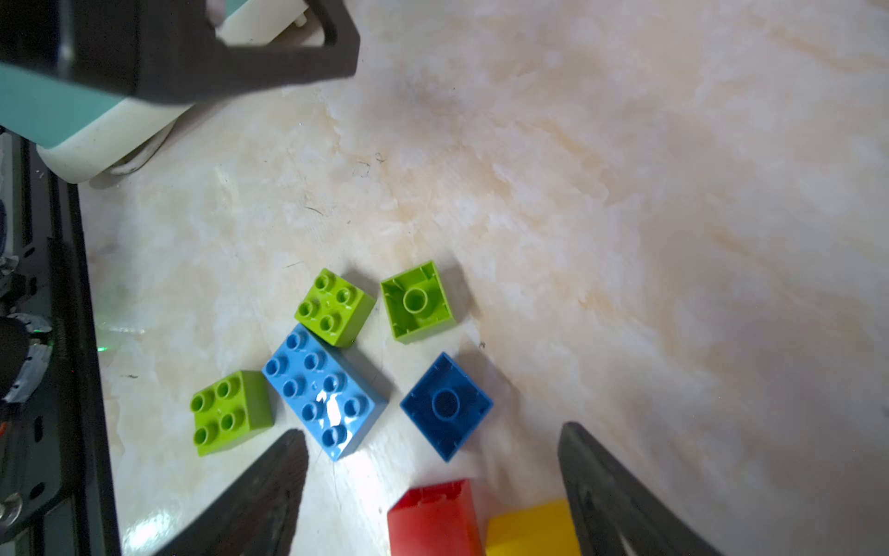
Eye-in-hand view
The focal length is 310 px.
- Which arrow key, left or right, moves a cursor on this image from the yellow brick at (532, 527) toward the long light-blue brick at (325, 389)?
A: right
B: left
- B
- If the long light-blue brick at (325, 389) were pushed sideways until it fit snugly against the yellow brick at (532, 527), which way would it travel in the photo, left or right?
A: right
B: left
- A
